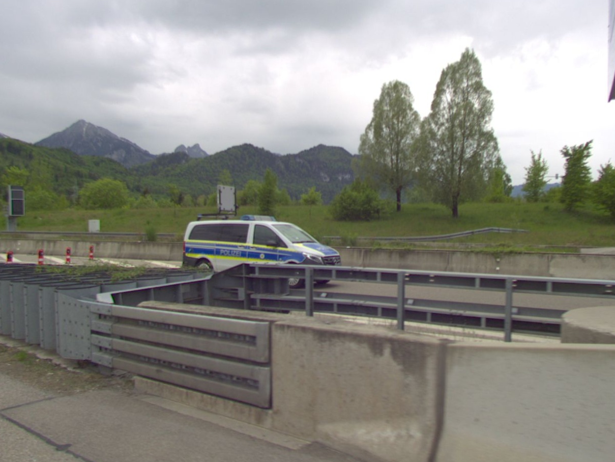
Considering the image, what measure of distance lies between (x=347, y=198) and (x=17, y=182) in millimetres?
47658

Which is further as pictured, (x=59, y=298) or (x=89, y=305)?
(x=59, y=298)

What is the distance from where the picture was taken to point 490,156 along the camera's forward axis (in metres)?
43.2

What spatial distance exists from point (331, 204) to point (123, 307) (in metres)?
44.7

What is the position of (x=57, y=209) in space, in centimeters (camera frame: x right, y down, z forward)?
(-3817, -323, 7949)

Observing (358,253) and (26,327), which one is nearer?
(26,327)

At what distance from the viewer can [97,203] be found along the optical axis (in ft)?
252

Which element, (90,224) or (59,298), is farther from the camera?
(90,224)

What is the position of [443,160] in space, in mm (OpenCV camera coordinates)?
(11879, -5967, 43590)

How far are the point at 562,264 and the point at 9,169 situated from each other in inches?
2828

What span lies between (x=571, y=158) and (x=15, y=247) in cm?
4509

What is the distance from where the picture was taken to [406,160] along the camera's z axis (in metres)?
49.3

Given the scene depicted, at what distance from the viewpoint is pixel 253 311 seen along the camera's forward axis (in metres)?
7.78

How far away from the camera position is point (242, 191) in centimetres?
5722

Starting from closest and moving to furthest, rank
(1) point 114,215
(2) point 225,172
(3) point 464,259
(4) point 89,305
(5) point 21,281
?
(4) point 89,305 → (5) point 21,281 → (3) point 464,259 → (1) point 114,215 → (2) point 225,172

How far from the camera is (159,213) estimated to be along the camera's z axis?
213 ft

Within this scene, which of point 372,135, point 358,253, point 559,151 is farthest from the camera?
point 372,135

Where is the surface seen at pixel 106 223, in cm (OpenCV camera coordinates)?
(-2463, -92, 6334)

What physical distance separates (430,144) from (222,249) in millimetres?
32973

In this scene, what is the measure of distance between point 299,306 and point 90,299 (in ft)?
8.98

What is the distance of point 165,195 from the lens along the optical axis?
60374mm

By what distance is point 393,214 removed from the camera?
51510 millimetres

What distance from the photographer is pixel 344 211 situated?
163 feet
